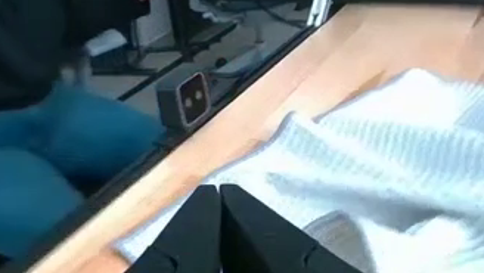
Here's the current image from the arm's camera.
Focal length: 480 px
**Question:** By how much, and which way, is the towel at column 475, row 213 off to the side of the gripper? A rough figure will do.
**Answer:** 18 centimetres right to line up with the towel at column 475, row 213.

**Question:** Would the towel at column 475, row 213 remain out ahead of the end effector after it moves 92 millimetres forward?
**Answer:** Yes.

